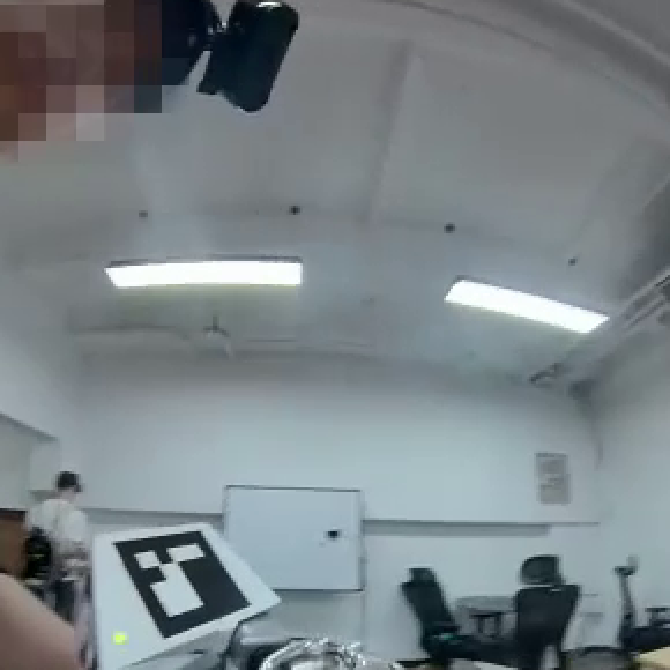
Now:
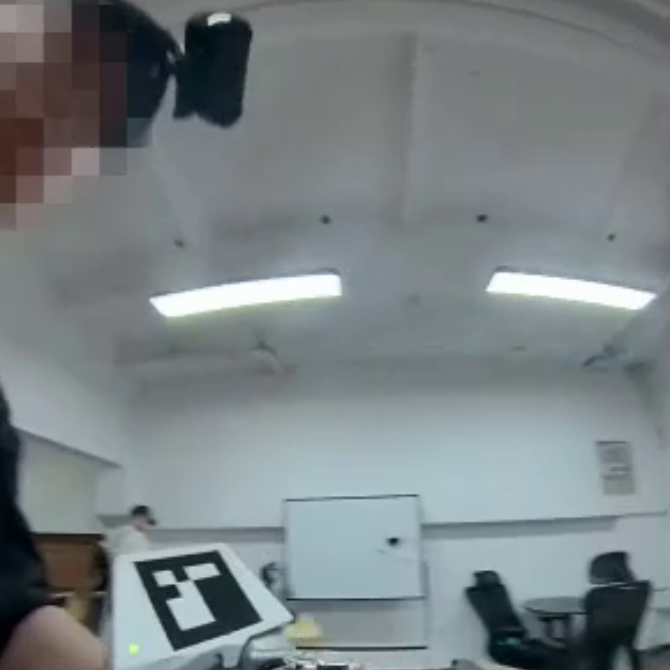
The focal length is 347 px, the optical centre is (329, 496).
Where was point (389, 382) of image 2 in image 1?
[340, 377]
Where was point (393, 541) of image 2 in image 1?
[333, 534]
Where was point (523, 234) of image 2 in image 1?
[486, 247]
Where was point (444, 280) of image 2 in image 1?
[405, 284]
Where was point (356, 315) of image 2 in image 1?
[314, 307]
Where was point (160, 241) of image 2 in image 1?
[124, 210]
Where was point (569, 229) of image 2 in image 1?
[531, 248]
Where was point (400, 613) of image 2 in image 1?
[337, 604]
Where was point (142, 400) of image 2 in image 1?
[86, 373]
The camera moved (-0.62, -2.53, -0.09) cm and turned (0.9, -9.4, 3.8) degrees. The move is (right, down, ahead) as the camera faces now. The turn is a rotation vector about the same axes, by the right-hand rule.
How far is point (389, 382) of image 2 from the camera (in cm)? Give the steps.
In image 1: (340, 377)
Lens distortion: small
Without the rotation = (340, 377) rotated by (-0.9, 9.4, -3.8) degrees = (390, 379)
Parallax in y = 379 - 382 = -3 px, too small to triangulate
Depth ≈ 343.4 cm
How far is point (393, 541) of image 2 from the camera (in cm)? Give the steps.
In image 1: (333, 534)
Lens distortion: small
Without the rotation = (333, 534) rotated by (-0.9, 9.4, -3.8) degrees = (393, 538)
Parallax in y = 538 - 541 = -3 px, too small to triangulate
Depth ≈ 306.0 cm
